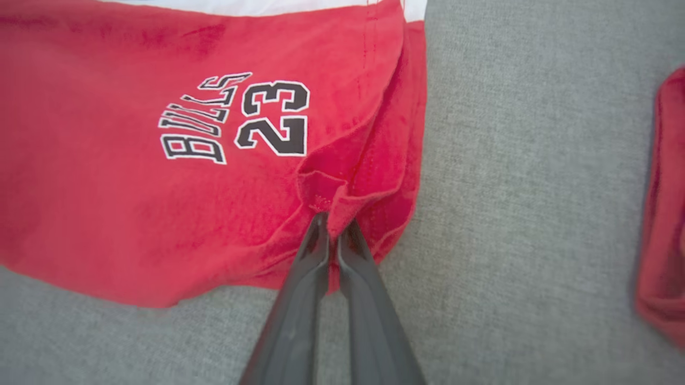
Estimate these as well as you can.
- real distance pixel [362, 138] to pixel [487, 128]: 5.2cm
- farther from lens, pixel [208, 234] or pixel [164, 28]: pixel [164, 28]
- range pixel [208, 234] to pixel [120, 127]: 6.4cm
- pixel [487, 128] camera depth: 10.8cm
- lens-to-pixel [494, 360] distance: 8.2cm
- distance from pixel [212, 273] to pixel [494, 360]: 10.1cm
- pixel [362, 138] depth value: 10.3cm
